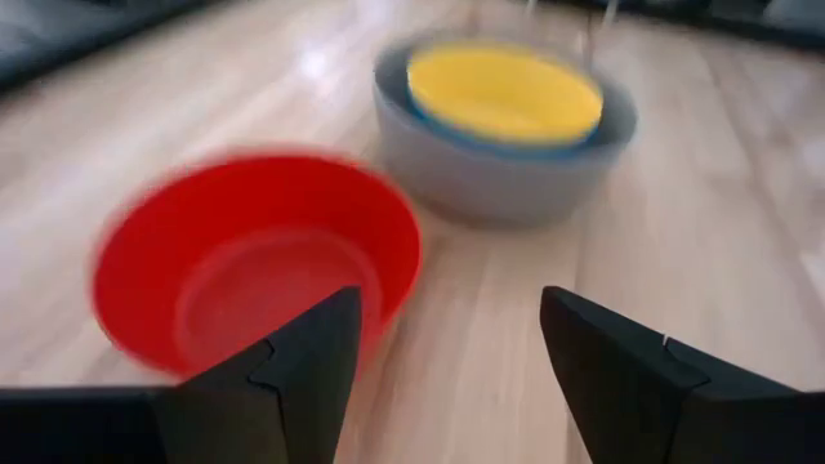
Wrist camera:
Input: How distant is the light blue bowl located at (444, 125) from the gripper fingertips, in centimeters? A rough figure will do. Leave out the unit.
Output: 14
